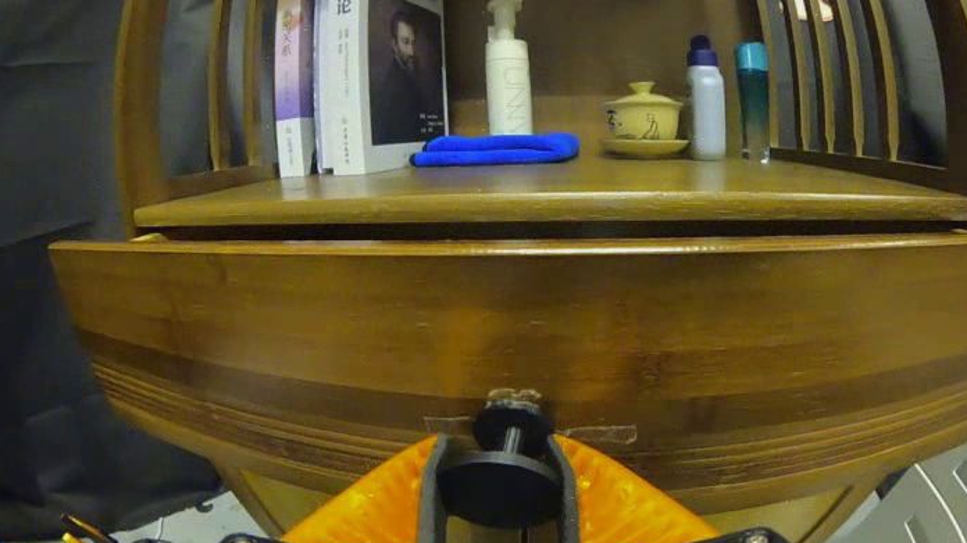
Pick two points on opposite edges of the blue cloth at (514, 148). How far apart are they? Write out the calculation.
Actual span ≈ 14.4 cm
Edges: (418, 152), (578, 146)
Apparent span = √((578 − 418)² + (152 − 146)²) = 160 px
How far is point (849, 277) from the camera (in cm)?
11.7
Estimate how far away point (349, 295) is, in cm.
14.5
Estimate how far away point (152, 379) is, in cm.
18.4
